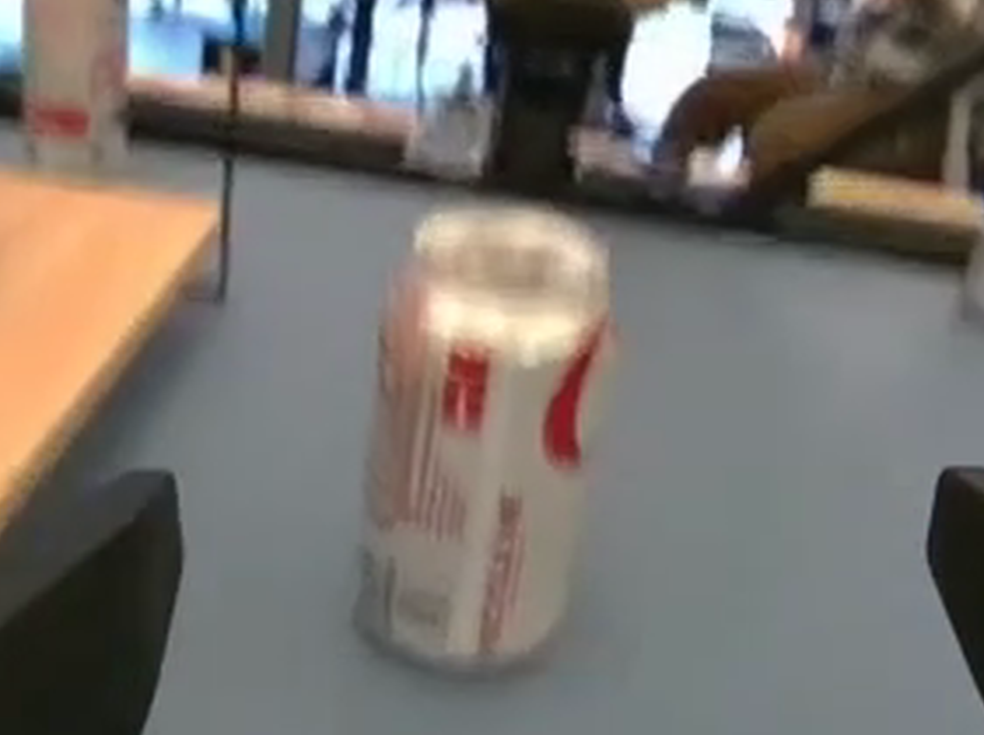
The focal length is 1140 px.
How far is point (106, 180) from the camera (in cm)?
68.1
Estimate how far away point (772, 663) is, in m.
0.369
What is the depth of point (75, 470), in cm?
41.2
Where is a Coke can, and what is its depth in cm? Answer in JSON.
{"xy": [492, 330], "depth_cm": 29.7}
